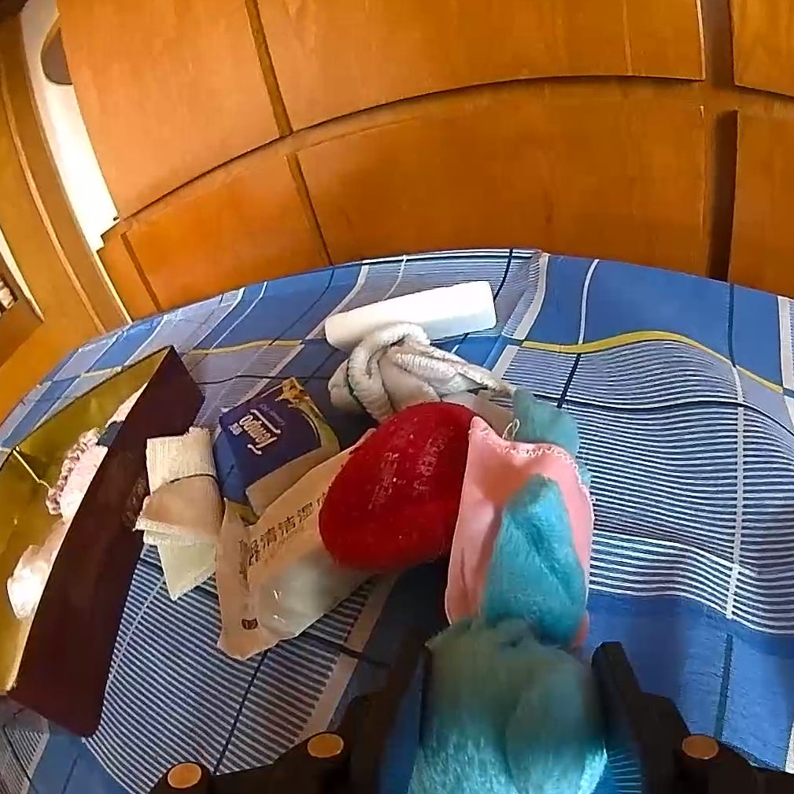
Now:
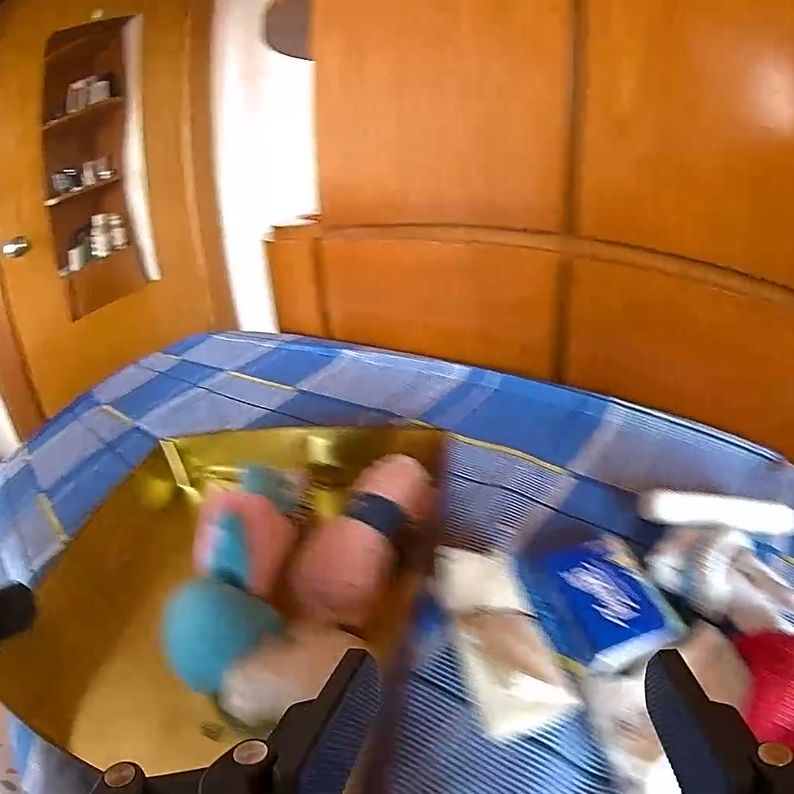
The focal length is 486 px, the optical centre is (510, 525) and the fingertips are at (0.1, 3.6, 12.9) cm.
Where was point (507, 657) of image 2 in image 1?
[163, 513]
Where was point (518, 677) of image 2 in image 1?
[162, 527]
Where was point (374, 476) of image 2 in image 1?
[121, 407]
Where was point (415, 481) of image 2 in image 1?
[137, 397]
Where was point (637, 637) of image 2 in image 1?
[286, 462]
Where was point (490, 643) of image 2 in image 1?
[151, 505]
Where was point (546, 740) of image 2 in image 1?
[208, 586]
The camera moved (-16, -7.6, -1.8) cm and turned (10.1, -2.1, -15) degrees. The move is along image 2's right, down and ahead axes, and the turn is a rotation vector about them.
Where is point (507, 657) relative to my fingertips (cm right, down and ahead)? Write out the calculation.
In image 1: (163, 513)
Lens distortion: too large to triangulate
Estimated depth: about 22.1 cm
Right of the camera: about -0.2 cm
Down from the camera: about 6.2 cm
Offset = (right, down, depth) - fingertips = (-0.2, 6.2, 22.1) - (0.1, 3.6, 12.9) = (-0.3, 2.6, 9.2) cm
Between the fingers? no
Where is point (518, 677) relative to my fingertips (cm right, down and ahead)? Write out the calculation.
In image 1: (162, 527)
Lens distortion: too large to triangulate
Estimated depth: about 21.0 cm
Right of the camera: about 0.4 cm
Down from the camera: about 6.8 cm
Offset = (right, down, depth) - fingertips = (0.4, 6.8, 21.0) - (0.1, 3.6, 12.9) = (0.3, 3.2, 8.1) cm
Between the fingers? no
